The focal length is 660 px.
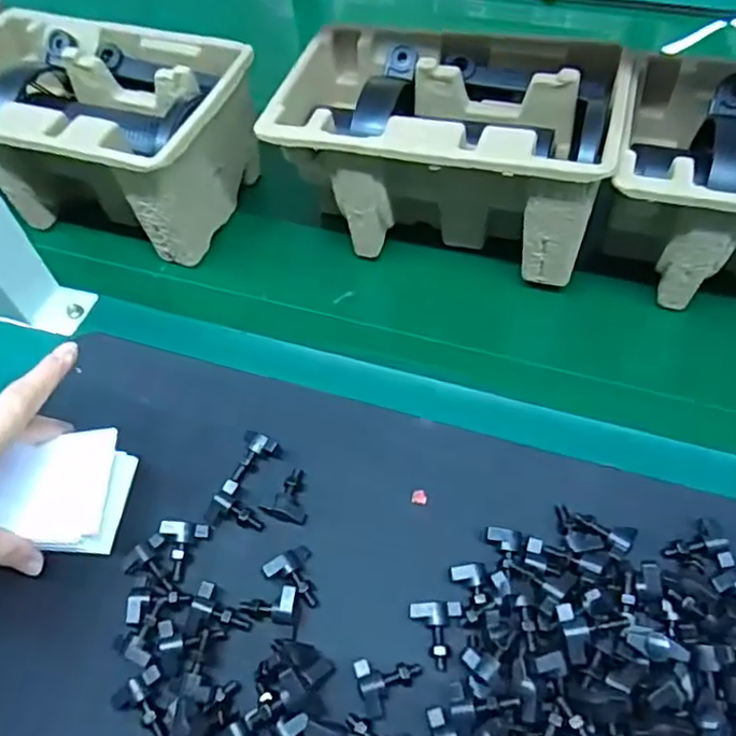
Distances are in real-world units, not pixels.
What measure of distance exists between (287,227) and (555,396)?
26.8 cm

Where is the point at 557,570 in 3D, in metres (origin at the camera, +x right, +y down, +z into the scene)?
(0.098, 0.105, 0.340)

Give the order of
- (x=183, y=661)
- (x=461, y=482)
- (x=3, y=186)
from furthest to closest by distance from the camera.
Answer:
1. (x=3, y=186)
2. (x=461, y=482)
3. (x=183, y=661)

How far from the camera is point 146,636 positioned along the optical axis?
33.6 centimetres

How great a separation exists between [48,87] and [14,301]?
196 mm

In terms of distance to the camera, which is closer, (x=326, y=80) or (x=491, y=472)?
(x=491, y=472)

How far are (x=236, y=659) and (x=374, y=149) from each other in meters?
0.302

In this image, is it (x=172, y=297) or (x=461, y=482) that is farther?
(x=172, y=297)

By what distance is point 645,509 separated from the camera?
0.372 m

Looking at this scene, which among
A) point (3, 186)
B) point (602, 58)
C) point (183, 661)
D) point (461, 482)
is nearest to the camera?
point (183, 661)

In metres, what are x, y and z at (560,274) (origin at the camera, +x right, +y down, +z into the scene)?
(0.133, -0.064, 0.456)

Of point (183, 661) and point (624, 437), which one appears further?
point (624, 437)

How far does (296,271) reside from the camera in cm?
57.0

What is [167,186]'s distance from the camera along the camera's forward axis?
17.70 inches

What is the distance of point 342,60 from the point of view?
506 millimetres

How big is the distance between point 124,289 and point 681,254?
40.1 centimetres

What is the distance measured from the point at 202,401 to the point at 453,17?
57.1 centimetres

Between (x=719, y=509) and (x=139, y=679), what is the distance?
12.53 inches

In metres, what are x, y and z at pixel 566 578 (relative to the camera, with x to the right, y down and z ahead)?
(0.099, 0.105, 0.329)

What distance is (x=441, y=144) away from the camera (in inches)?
15.75

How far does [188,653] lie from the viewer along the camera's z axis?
0.332 meters

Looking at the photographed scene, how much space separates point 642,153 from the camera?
1.447 ft

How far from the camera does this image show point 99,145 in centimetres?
42.6
